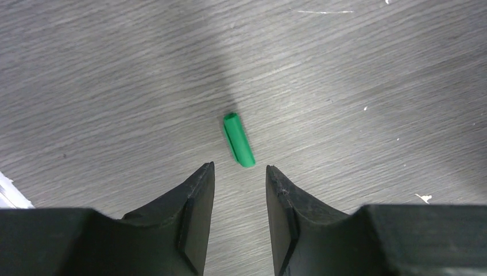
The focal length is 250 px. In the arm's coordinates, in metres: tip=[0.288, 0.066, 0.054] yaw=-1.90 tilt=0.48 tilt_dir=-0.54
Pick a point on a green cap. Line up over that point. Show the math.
Green cap: pixel (239, 140)
Where the gripper would land: (234, 146)
Error right in the image ≈ 0.003 m
Error up in the image ≈ 0.005 m
Image right, in the arm's axes = (cos(yaw), sin(yaw)) = (cos(-1.90), sin(-1.90)) = (-0.323, -0.946)
Image up, in the arm's axes = (-sin(yaw), cos(yaw)) = (0.946, -0.323)
Move = error right × image right + error up × image up = 0.003 × (-0.323, -0.946) + 0.005 × (0.946, -0.323) = (0.004, -0.004) m
New position = tip + move = (0.288, 0.066) + (0.004, -0.004) = (0.292, 0.062) m
Length of the move = √(0.004² + (-0.004)²) = 0.006 m
Lined up already (within 0.02 m)? 0.006 < 0.02, so yes
